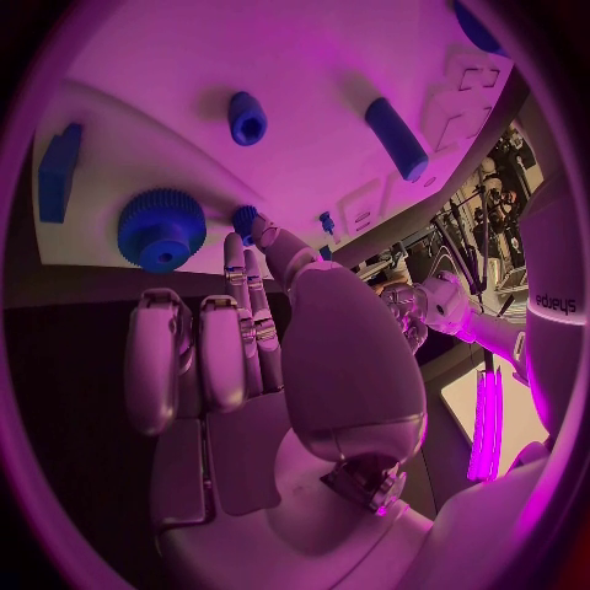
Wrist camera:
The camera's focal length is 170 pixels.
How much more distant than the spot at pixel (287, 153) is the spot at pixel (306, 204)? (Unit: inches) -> That's about 2.4 inches.
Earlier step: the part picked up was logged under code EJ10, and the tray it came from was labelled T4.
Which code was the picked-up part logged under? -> EJ10
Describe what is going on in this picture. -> A robotic hand is reaching toward a pale board and pinching a small ribbed blue part between its fingertips. Other blue parts stand on the board, and another robotic hand is visible to the right. The whole scene is tinted by purple-pink light.
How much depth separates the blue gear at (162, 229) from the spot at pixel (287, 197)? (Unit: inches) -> 2.0 inches more distance.
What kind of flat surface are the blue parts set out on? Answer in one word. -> Board
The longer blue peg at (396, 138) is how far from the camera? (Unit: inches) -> Roughly 2.3 inches.
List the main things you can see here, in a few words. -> Robotic hands, blue gears, blue pegs, a pale board, purple lights
